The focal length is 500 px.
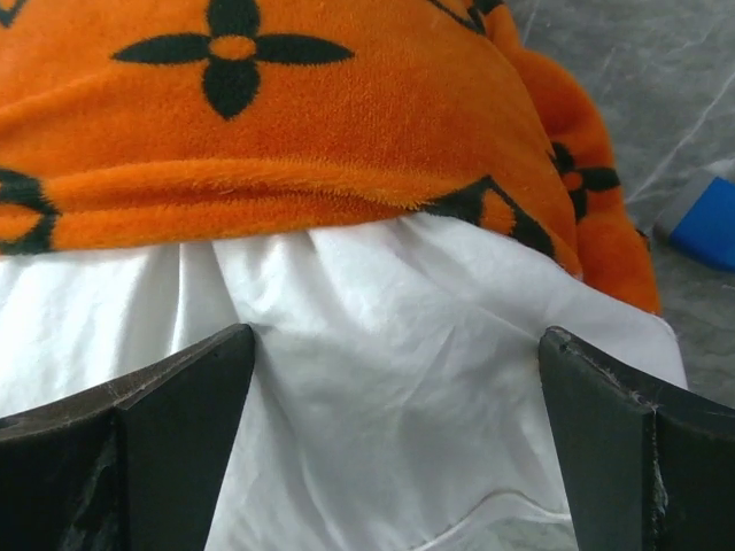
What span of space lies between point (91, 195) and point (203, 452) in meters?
0.083

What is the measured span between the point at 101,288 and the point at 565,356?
0.132 m

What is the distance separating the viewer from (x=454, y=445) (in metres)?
0.141

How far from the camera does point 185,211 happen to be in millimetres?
145

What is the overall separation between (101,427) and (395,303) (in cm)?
7.4

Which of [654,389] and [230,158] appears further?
[230,158]

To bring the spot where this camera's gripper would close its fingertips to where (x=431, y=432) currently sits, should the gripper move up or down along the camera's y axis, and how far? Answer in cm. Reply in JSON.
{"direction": "down", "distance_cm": 2.6}

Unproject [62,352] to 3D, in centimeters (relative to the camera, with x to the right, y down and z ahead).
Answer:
(-8.8, 2.3, 15.4)

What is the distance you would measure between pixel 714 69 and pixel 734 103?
27mm

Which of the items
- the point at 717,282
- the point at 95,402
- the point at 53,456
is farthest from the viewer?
the point at 717,282

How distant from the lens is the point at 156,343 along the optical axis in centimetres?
15.4

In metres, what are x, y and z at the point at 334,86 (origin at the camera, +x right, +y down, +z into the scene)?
(-0.009, -0.054, 0.143)

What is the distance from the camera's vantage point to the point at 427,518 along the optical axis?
148 mm

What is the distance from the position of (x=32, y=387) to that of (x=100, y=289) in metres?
0.034

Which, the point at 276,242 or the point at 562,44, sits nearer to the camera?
the point at 276,242

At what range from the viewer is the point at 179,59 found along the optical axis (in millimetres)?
153

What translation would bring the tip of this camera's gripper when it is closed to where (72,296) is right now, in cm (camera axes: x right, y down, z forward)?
(-9.6, -1.2, 0.7)

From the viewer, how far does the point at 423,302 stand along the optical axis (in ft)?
0.437

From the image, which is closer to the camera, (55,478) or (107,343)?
(55,478)

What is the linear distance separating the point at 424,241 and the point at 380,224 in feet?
0.043

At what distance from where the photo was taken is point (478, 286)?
0.437 feet

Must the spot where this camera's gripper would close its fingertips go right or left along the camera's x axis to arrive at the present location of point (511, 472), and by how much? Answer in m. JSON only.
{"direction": "right", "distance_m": 0.034}

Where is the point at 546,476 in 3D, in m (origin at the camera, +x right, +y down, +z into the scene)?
(0.053, 0.060, 0.143)

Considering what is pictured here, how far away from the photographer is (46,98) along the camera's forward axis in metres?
0.160

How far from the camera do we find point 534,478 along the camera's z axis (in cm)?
14.4

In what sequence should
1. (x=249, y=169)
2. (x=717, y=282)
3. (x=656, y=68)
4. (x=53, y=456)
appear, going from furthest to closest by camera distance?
(x=656, y=68) > (x=717, y=282) > (x=249, y=169) > (x=53, y=456)

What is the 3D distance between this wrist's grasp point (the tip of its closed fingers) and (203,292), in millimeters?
59
